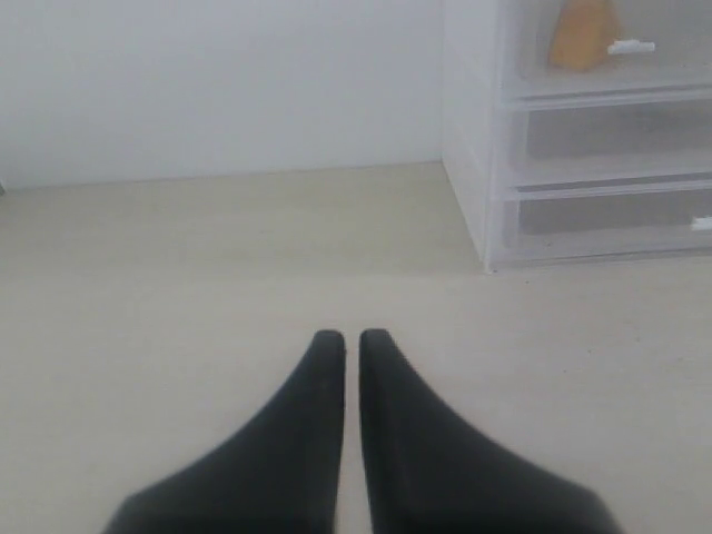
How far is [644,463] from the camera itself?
31.7 cm

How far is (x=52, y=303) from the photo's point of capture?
47.8cm

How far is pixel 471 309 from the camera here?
442 mm

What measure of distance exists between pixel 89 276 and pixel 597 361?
43.7cm

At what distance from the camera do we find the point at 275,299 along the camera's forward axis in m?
0.465

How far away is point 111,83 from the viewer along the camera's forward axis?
2.082ft

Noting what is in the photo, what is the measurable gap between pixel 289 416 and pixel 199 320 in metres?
0.386

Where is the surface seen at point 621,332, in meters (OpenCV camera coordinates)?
(0.199, 0.067, 0.412)

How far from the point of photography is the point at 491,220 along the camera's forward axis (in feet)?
1.523

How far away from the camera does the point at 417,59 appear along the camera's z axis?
0.621m

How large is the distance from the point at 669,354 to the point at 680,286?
8.9 centimetres

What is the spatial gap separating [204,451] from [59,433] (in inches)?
3.91

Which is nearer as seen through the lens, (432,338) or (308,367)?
(308,367)

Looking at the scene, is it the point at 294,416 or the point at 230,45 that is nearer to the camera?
the point at 294,416

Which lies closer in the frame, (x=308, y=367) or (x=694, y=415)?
(x=308, y=367)

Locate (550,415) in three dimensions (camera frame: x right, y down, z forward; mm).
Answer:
(124, 110, 349)

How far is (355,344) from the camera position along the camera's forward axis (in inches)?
4.24

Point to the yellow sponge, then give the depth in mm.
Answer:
[584,37], 398 mm
